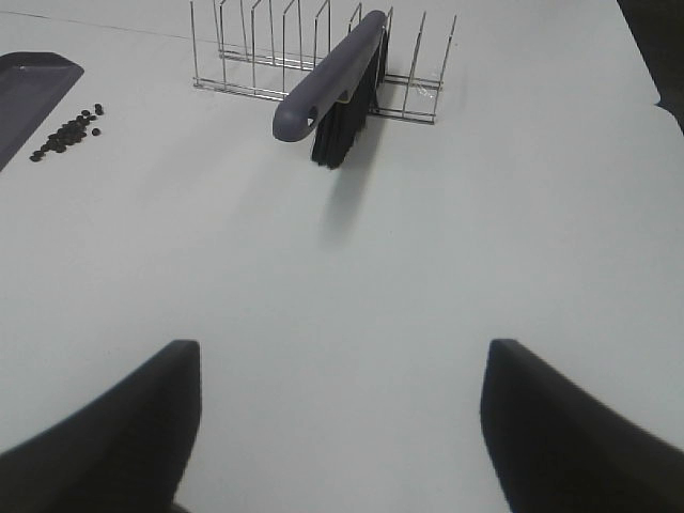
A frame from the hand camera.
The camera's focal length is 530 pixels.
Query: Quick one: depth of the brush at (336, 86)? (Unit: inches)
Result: approximately 18.0 in
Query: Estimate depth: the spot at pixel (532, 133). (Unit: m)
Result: approximately 0.634 m
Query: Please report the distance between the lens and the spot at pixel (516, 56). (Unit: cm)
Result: approximately 76.0 cm
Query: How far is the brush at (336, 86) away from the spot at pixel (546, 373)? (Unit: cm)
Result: approximately 39.0 cm
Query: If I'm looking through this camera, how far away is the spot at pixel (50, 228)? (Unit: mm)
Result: approximately 487 mm
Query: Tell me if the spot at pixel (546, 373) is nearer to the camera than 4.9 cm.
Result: no
